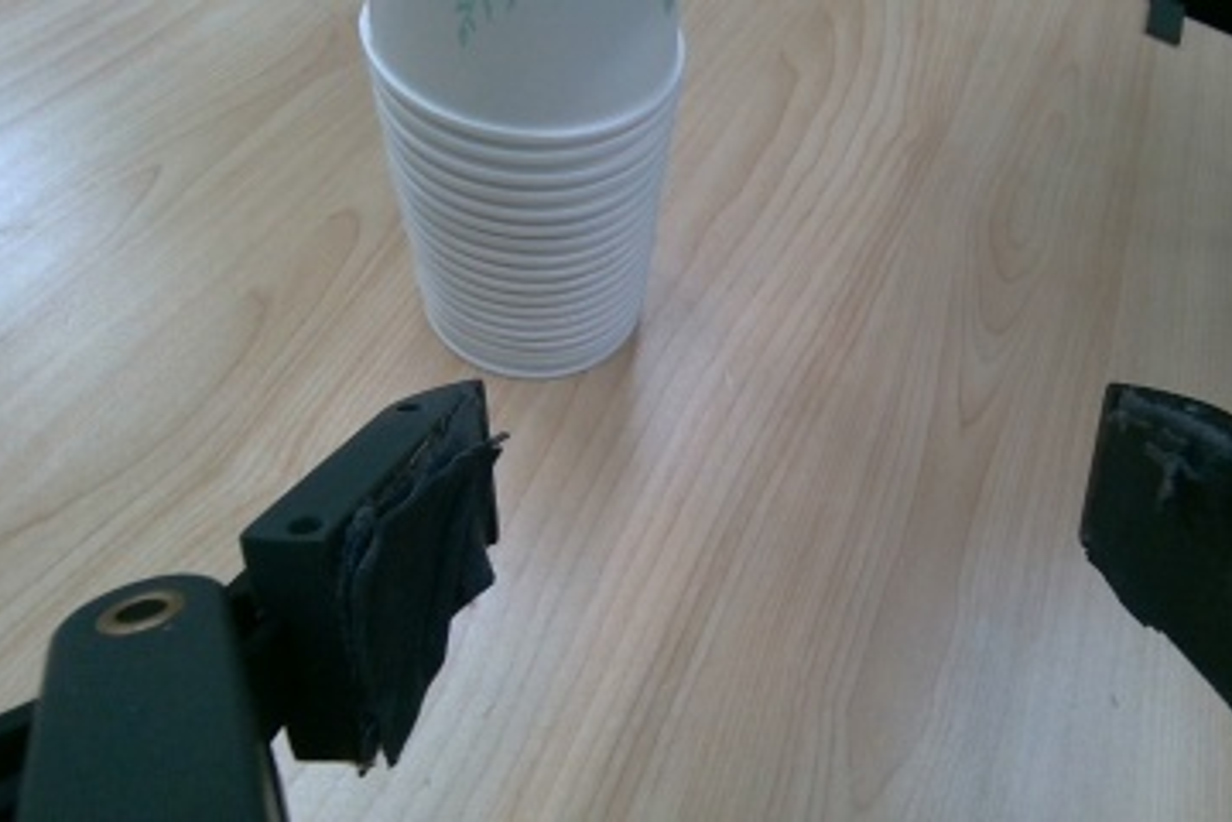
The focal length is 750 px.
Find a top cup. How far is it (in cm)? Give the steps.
Pixel: (535, 70)
Edges: (381, 70), (672, 70)
Span in pixels = 672 − 381 = 291 px
Physical span ≈ 6.2 cm
Depth = focal length × physical span ÷ span in pixels = 750 × 6.2 ÷ 291 = 16.0 cm
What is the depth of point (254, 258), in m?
0.238
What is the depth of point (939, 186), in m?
0.317
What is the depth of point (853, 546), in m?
0.225
